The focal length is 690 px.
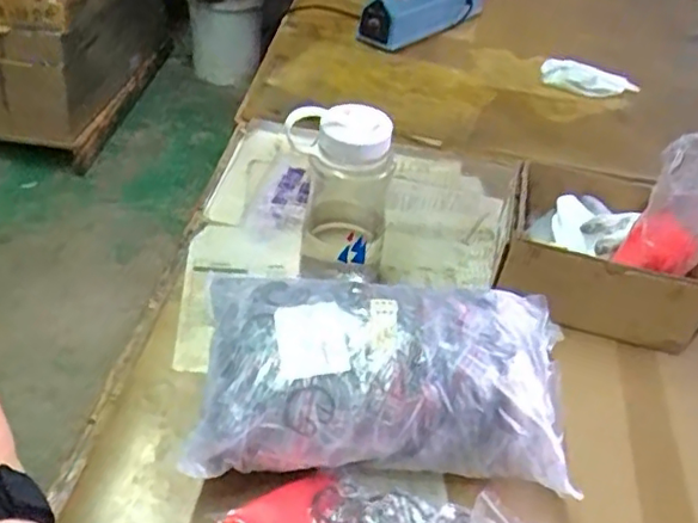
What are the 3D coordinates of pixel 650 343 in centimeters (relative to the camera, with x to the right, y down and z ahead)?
(30.8, 8.4, 72.4)

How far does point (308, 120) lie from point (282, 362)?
0.223m

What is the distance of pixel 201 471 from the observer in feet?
1.617

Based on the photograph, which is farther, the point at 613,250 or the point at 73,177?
the point at 73,177

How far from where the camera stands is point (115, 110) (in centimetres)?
234.4

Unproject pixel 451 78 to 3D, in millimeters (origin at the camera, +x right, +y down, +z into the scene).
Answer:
(169, -306, 1157)

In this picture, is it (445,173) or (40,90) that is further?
(40,90)

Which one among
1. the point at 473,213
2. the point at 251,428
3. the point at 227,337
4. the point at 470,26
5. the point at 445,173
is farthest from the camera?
the point at 470,26

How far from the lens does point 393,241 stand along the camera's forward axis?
0.791 m

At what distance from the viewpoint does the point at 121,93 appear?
8.096 feet

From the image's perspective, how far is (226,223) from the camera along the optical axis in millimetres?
787

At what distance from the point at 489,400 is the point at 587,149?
625 mm

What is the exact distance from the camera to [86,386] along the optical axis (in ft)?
5.915

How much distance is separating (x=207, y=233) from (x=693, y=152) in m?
0.493

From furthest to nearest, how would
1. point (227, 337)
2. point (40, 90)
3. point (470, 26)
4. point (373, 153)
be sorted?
point (40, 90) > point (470, 26) > point (373, 153) > point (227, 337)

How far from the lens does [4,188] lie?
2045mm

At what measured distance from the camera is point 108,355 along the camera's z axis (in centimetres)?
185.4

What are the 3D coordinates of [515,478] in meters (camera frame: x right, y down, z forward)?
(0.132, 0.173, 0.556)

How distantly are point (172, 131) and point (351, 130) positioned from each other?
1.899m

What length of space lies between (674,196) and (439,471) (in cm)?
33.3

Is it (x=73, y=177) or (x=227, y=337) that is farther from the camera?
(x=73, y=177)

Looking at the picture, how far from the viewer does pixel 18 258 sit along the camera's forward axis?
1.984 m

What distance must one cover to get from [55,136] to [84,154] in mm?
144
